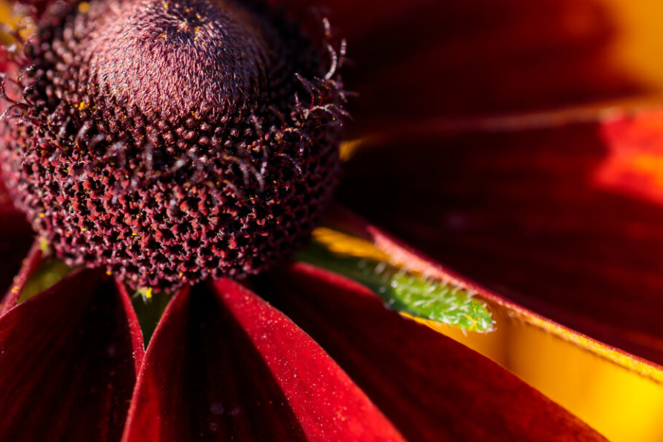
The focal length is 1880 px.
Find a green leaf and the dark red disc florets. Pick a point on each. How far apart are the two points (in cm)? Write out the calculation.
Green leaf: pixel (400, 285), depth ~ 9.7 cm
Dark red disc florets: pixel (172, 121), depth ~ 9.6 cm
Difference across the image ~ 1.4 cm
Depth difference = 9.7 - 9.6 = 0.1 cm
Distance = sqrt(difference across the image**2 + depth difference**2) = sqrt(1.4**2 + 0.1**2) = 1.4 cm
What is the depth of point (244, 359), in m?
0.096
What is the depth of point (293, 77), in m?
0.101
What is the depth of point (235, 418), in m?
0.093
